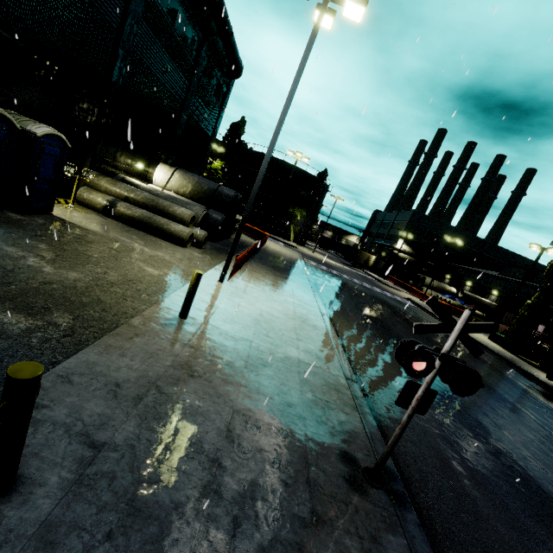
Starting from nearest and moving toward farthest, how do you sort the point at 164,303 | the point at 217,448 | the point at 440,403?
the point at 217,448 < the point at 164,303 < the point at 440,403

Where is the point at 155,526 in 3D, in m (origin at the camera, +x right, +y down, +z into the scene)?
(-1.11, 2.29, 2.54)

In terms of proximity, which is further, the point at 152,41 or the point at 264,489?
the point at 152,41

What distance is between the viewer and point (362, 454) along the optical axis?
453 centimetres

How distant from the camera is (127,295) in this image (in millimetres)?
6848

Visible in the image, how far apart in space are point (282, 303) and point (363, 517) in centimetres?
777

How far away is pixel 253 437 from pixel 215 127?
1200 inches

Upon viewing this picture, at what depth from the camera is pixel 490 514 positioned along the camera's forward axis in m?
4.78

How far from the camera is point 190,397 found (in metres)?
4.23

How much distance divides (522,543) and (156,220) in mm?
15210

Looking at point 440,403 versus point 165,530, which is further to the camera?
point 440,403

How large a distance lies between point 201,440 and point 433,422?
6371 millimetres

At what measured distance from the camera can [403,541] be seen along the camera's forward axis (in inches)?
133

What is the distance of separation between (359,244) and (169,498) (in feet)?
269

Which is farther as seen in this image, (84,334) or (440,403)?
(440,403)

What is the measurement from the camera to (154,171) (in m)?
20.5

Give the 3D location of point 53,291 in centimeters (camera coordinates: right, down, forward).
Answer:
(-462, 31, 572)

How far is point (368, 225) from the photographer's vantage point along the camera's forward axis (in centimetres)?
7888

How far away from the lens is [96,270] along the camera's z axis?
24.6ft

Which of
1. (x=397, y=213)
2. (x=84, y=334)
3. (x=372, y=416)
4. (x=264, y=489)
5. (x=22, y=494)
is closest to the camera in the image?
(x=22, y=494)

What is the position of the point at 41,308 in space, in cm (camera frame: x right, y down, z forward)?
(-431, 58, 507)

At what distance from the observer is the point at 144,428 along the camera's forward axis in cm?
343

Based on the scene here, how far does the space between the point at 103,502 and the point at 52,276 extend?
553 cm
